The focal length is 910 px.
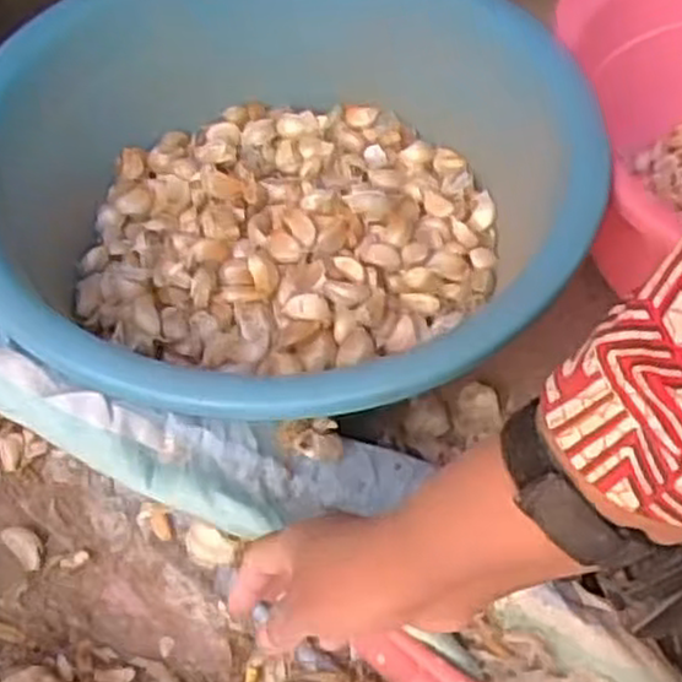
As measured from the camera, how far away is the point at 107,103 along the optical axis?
0.755 metres

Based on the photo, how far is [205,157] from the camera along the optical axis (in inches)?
29.12

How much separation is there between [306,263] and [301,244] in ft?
0.046

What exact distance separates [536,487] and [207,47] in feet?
1.777

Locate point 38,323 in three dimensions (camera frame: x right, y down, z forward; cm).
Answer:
(-17.2, -1.0, 51.9)

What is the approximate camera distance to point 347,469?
58.0 centimetres

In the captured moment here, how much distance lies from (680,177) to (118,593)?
592mm

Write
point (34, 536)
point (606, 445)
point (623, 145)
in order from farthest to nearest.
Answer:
point (623, 145) → point (34, 536) → point (606, 445)

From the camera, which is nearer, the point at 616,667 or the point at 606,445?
the point at 606,445

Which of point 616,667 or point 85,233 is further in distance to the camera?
point 85,233

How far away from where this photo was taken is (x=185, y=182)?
726 millimetres

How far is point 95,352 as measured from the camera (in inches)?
20.11

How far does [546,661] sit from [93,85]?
1.795 feet

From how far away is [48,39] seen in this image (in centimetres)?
68.7

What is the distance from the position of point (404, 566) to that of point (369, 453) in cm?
20.3

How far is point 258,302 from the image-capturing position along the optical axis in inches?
25.77

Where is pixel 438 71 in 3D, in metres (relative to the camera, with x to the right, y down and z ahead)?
(0.083, -0.230, 0.766)

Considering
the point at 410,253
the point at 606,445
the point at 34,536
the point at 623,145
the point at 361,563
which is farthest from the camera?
the point at 623,145

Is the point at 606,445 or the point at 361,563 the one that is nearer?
the point at 606,445

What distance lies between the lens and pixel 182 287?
2.143 ft

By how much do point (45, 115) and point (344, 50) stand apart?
25.1cm

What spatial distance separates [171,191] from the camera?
28.63 inches

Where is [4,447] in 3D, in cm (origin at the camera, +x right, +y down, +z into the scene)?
(-23.4, 7.3, 64.0)
